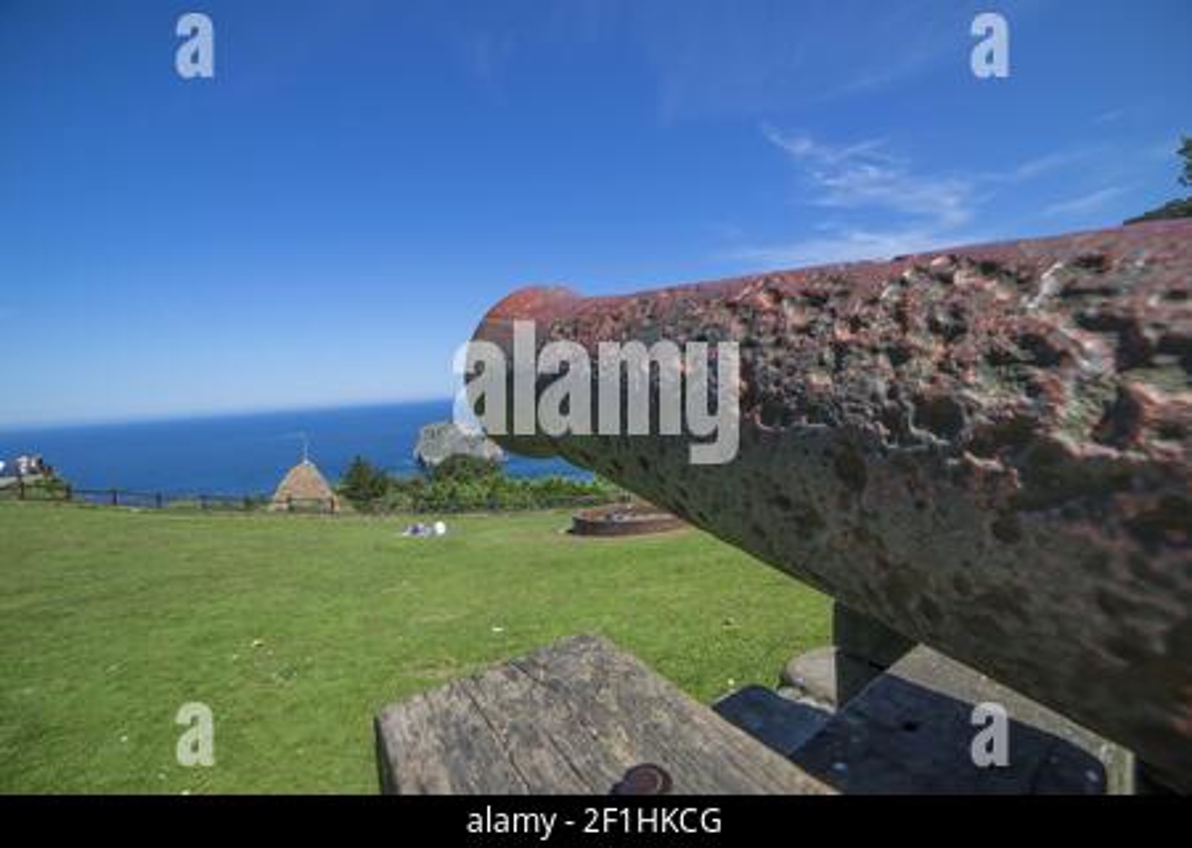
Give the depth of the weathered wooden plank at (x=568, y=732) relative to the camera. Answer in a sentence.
The z-distance from the camera to the weathered wooden plank at (x=568, y=732) is 21.2 in.
